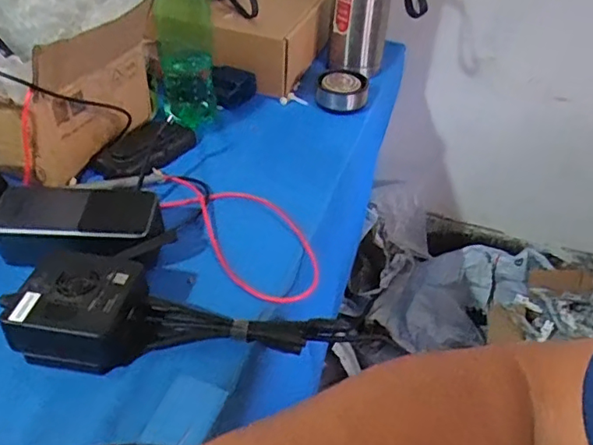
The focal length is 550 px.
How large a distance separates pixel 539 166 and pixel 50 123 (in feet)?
2.992

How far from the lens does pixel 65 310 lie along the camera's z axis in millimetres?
400

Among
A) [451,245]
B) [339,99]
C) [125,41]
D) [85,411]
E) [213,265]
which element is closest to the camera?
[85,411]

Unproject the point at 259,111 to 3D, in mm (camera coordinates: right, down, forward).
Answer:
(-47, -141, 694)

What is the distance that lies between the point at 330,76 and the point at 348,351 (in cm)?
52.8

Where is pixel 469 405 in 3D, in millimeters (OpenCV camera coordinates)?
(74, 78, 233)

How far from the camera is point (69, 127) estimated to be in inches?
21.59

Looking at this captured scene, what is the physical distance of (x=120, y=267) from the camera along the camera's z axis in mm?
433

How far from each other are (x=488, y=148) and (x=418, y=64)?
9.42 inches

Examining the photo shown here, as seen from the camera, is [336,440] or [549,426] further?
[549,426]

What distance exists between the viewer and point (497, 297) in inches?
40.82

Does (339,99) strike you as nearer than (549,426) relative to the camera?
No

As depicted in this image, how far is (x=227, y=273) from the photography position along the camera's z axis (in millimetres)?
489

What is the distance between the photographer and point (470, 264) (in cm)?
100.9

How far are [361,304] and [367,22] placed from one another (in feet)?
1.641

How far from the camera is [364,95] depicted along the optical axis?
2.286 feet

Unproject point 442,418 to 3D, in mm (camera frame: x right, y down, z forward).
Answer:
(60, 81, 226)

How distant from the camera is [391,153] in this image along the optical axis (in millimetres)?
1115

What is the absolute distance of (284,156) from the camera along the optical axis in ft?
2.136

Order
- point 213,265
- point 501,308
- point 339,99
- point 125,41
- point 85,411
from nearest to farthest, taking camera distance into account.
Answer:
point 85,411
point 213,265
point 125,41
point 339,99
point 501,308

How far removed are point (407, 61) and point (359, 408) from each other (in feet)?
2.607

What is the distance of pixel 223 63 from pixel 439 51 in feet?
1.256

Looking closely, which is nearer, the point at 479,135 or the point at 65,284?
the point at 65,284
